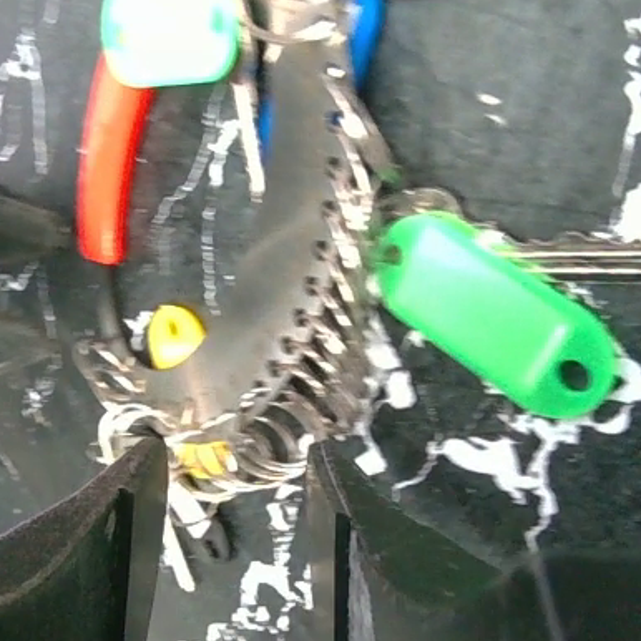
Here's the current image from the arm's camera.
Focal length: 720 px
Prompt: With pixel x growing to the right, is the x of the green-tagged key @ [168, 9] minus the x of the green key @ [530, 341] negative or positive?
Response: negative

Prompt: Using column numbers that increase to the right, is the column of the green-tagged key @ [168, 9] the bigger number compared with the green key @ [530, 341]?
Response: no

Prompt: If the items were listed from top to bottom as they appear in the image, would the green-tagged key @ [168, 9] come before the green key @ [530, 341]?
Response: yes

